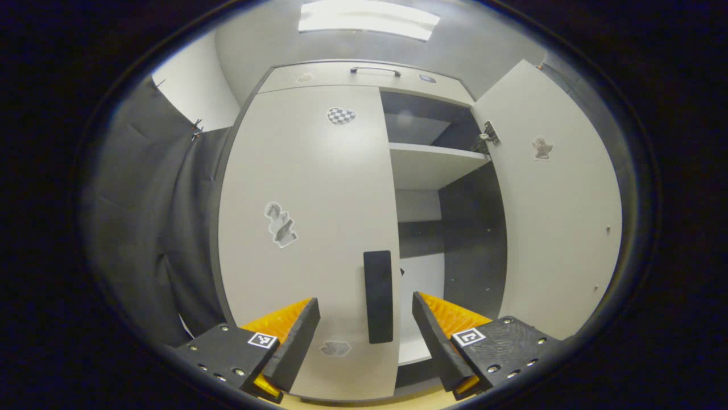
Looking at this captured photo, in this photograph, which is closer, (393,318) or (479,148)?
(393,318)

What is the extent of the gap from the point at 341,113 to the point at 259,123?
14.4cm

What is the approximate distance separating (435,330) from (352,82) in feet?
1.412

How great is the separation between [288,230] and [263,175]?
0.095 meters

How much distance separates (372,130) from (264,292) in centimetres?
30.7

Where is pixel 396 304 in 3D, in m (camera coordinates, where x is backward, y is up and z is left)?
(-0.187, -0.131, -0.039)

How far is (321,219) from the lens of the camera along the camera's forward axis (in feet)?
0.720

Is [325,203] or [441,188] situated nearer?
[325,203]

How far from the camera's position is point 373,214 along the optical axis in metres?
0.229

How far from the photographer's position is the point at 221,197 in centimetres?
20.8

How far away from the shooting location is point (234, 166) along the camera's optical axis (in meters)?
0.220

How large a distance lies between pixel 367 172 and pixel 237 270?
0.238 metres

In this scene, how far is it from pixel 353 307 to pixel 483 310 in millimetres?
368

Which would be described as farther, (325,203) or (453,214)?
(453,214)

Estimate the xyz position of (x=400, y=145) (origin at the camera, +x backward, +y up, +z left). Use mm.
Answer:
(-298, 124, -65)

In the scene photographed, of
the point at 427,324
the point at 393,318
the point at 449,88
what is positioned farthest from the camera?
the point at 449,88

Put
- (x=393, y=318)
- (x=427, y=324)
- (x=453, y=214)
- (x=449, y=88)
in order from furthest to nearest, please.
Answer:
(x=453, y=214)
(x=449, y=88)
(x=393, y=318)
(x=427, y=324)

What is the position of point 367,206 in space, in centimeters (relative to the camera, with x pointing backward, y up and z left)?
(-23.0, 0.2, -0.5)

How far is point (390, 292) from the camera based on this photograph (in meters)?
0.182

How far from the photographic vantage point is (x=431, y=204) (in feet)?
1.785

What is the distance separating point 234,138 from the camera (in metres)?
0.230

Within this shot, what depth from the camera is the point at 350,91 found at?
0.910ft

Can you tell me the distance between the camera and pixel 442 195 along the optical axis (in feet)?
1.739
